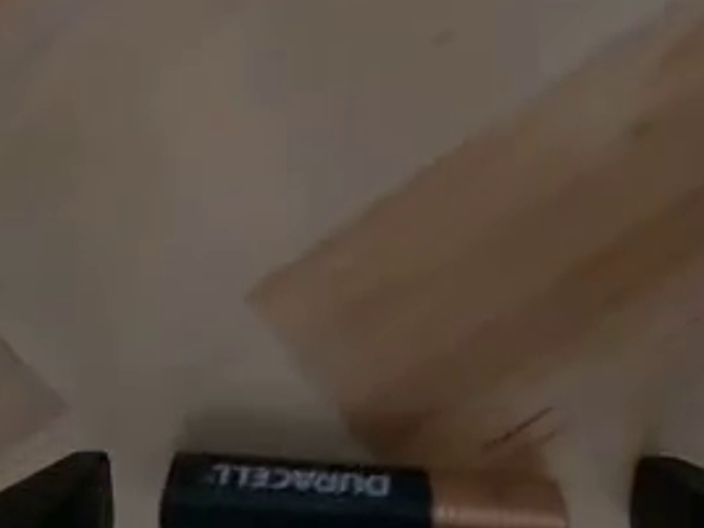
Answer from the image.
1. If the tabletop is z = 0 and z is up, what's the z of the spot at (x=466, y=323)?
0 millimeters
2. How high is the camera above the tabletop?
97 millimeters
